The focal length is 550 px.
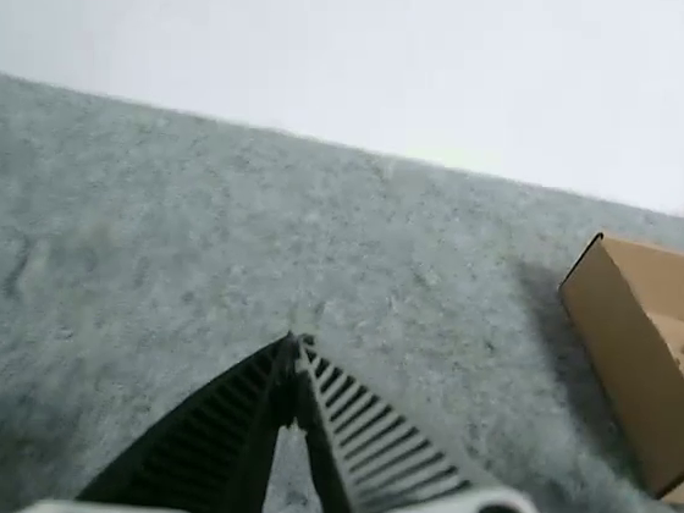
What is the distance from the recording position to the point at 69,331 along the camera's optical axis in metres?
0.240

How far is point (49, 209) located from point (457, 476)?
28.7 cm

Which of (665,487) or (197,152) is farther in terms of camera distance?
(197,152)

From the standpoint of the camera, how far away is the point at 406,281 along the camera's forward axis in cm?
33.3

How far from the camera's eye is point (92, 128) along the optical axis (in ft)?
1.229

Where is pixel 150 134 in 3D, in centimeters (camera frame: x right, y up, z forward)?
(-13.5, 8.6, 38.9)

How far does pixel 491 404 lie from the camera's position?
0.887 feet

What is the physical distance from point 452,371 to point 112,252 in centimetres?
18.7

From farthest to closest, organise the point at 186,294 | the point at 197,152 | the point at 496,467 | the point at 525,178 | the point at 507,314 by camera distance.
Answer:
the point at 525,178 → the point at 197,152 → the point at 507,314 → the point at 186,294 → the point at 496,467

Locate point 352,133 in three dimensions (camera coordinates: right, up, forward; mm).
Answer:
(8, 100, 452)

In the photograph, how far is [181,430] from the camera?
0.095m

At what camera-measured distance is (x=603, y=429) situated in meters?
0.279

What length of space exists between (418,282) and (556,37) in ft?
0.743

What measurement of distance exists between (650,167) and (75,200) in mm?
462

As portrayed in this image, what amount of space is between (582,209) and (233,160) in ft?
0.974

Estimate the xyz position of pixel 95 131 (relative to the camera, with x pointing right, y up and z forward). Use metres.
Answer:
(-0.167, 0.085, 0.373)

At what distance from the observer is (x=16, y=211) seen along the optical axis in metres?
0.291

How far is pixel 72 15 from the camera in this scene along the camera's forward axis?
1.256 ft

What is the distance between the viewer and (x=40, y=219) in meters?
0.292

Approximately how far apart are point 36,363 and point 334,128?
0.294 m

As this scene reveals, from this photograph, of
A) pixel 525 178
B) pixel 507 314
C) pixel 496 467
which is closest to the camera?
pixel 496 467

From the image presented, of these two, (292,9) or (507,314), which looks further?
(292,9)

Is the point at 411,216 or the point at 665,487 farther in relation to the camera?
the point at 411,216
